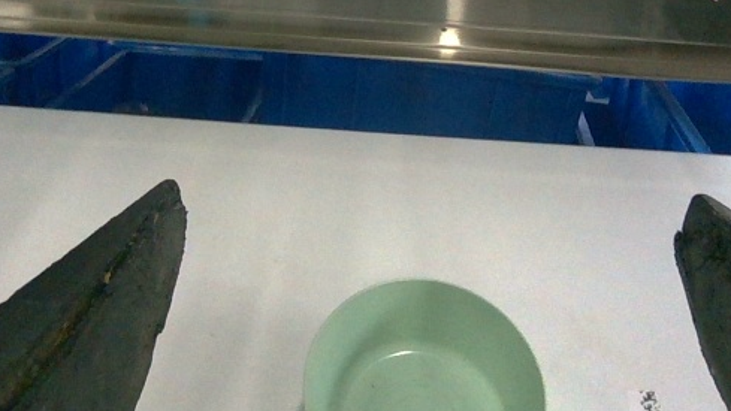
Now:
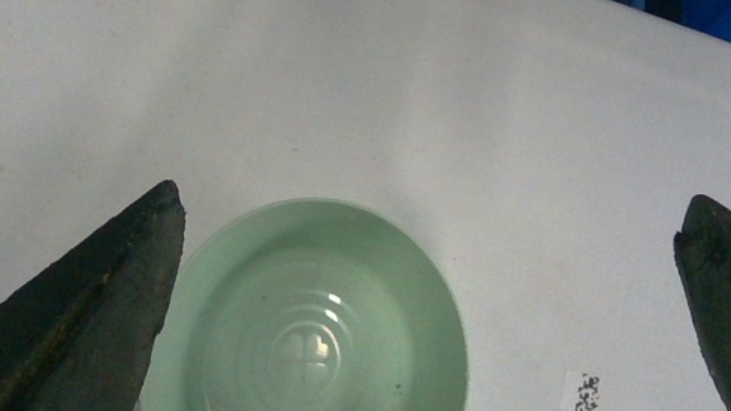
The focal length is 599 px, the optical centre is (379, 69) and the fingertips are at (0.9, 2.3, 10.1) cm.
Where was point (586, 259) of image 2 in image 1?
[609, 312]
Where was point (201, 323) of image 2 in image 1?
out of view
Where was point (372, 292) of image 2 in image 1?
[454, 364]
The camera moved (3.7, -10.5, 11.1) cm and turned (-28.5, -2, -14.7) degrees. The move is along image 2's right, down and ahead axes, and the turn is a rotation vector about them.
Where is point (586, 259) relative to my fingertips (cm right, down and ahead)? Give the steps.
In image 1: (609, 312)
Lens distortion: small
Without the rotation = (609, 312) rotated by (28.5, 2, 14.7) degrees = (584, 54)
Shift in y = 54 − 259 = -205 px
Pixels from centre = 54 − 69 = -15 px
Depth = (focal length × move down − pixels from centre × move ahead) ÷ shift = (599 × (-10.5) − (-15) × 11.1) ÷ (-205) = (-6289.5 − (-166.5)) ÷ (-205) = -6123 ÷ (-205) = 29.9 cm
Right of the camera = (x − centre x) × depth ÷ focal length = (586 − 379) × 29.9 ÷ 599 = 10.3 cm
Down from the camera = (y − centre y) × depth ÷ focal length = (259 − 69) × 29.9 ÷ 599 = 9.5 cm
From the fingertips = (right, down, depth) − fingertips = (10.3, 9.5, 29.9) − (0.9, 2.3, 10.1) = (9.4, 7.2, 19.8) cm
If I closed now, would that point be between the fingertips? no
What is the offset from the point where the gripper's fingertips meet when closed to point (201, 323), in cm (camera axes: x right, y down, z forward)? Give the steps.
In image 1: out of view, so can't triangulate
Depth ≈ 24.6 cm
Right of the camera = (x − centre x) × depth ÷ focal length = (201 − 379) × 24.6 ÷ 599 = -7.3 cm
Down from the camera = (y − centre y) × depth ÷ focal length = (323 − 69) × 24.6 ÷ 599 = 10.4 cm
From the fingertips = (right, down, depth) − fingertips = (-7.3, 10.4, 24.6) − (0.9, 2.3, 10.1) = (-8.2, 8.1, 14.5) cm
If I closed now, would that point be between the fingertips? no
